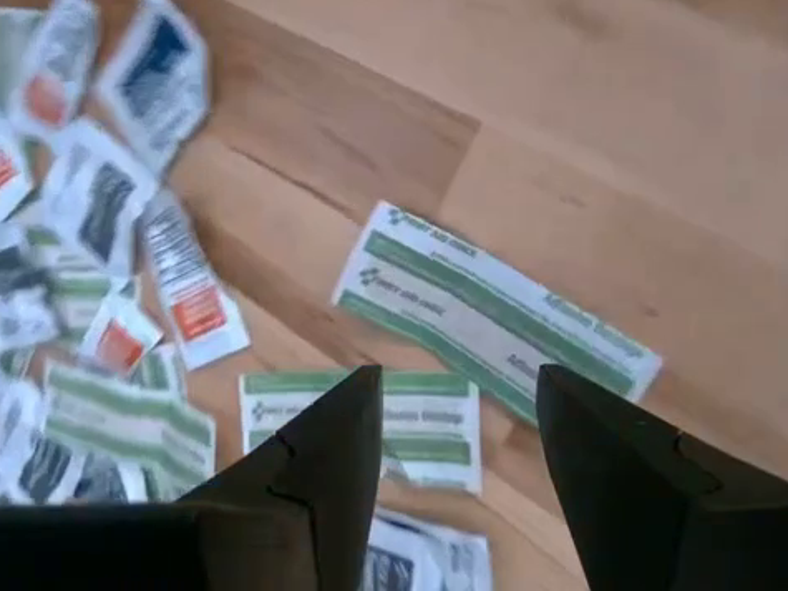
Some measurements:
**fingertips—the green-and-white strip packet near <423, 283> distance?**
5.6 centimeters

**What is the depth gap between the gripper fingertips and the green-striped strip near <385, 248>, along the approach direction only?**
6.3 centimeters

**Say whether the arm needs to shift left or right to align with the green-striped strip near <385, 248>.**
left

